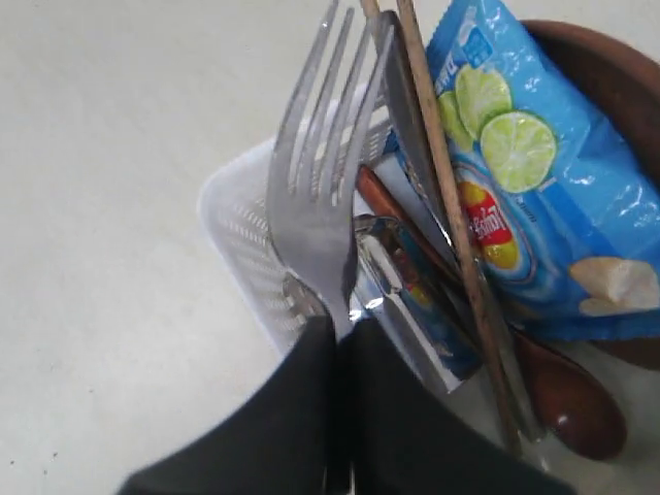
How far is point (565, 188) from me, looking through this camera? 15.7 cm
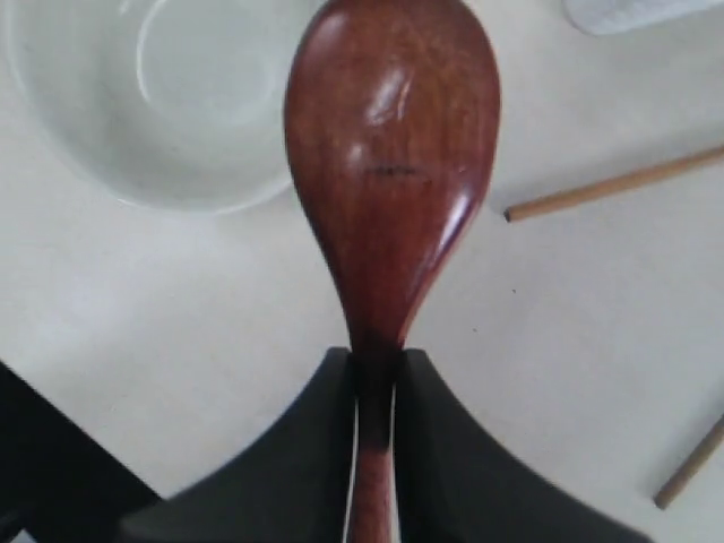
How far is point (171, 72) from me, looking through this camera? 25.1 cm
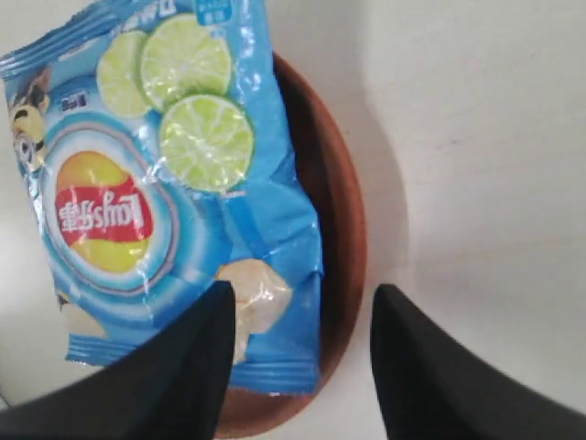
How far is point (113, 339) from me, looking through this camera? 15.2 cm
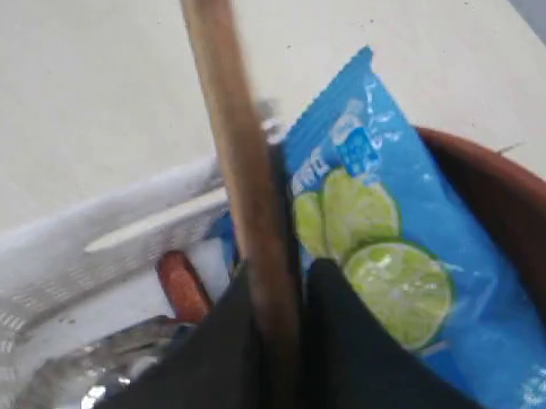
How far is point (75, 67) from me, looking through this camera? 25.5 cm
